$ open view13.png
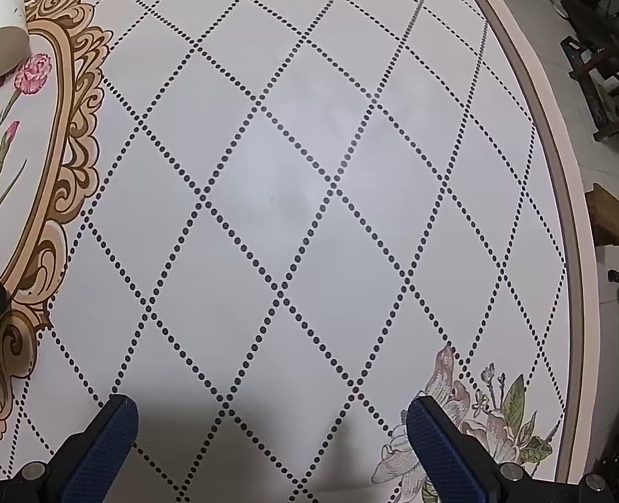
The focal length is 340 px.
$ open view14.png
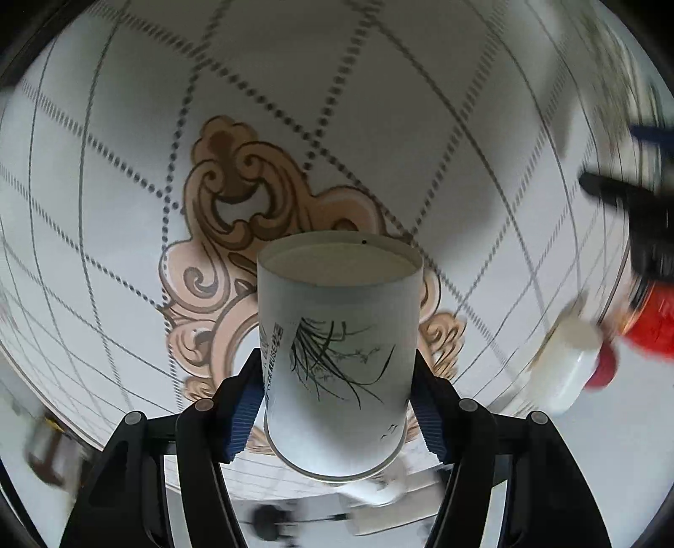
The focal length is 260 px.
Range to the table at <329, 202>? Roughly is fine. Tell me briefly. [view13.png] Looks like 167 millimetres.
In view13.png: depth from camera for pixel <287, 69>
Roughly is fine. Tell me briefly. Roughly 176 millimetres from the viewpoint.
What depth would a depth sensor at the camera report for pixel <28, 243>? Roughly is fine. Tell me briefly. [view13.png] About 144 millimetres from the camera.
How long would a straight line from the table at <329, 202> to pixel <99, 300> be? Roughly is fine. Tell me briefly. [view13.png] They're about 125 millimetres apart.
